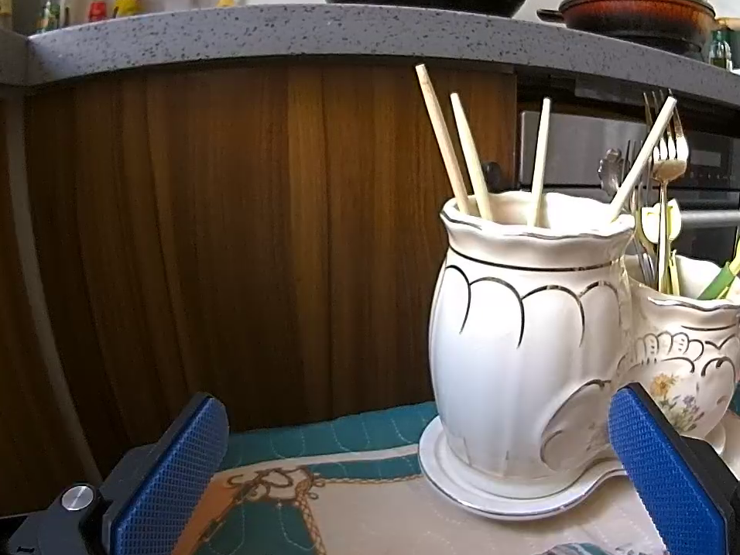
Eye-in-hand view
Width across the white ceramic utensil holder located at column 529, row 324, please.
85 mm.
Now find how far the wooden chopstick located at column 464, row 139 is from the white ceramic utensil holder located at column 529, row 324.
100 mm.
